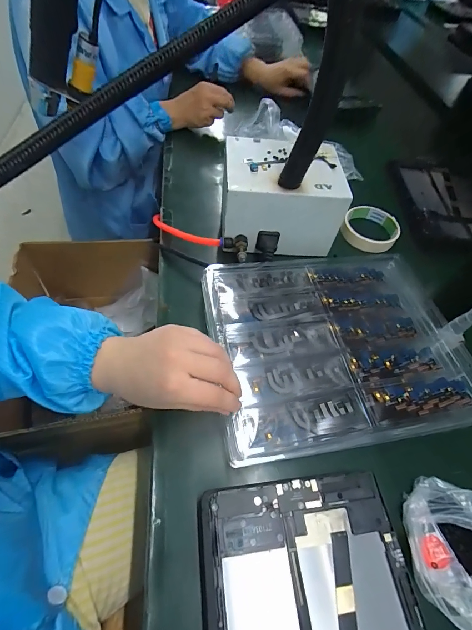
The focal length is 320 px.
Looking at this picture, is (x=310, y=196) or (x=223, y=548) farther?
(x=310, y=196)

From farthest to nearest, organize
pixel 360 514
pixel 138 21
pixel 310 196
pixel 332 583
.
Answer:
1. pixel 138 21
2. pixel 310 196
3. pixel 360 514
4. pixel 332 583

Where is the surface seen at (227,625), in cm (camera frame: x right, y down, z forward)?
(-0.6, 22.1, 22.4)

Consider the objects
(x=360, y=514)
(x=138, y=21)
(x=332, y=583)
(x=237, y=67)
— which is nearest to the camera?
(x=332, y=583)

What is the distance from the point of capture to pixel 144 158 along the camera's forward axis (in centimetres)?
66.5

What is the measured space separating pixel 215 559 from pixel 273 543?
0.05m

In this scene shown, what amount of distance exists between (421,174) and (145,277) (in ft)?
2.03

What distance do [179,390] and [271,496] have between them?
12.4 centimetres

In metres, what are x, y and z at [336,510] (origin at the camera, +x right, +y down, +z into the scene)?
(0.085, 0.166, 0.268)

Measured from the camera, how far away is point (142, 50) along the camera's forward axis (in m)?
0.63

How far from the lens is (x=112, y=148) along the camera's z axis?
587 millimetres

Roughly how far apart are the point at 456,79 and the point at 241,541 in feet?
7.87

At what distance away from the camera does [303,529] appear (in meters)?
0.26

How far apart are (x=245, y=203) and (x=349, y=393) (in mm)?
254

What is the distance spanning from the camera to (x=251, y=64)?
740 millimetres

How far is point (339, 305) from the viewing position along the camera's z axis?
0.39 m

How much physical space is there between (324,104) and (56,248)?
607mm

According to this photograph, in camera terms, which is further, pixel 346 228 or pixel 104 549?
pixel 346 228

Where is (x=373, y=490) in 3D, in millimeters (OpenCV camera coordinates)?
(123, 156, 280)

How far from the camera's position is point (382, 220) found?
0.52 m

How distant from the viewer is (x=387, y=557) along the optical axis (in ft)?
0.84

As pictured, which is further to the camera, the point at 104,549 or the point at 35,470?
the point at 35,470

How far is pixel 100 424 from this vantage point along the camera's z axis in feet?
1.64
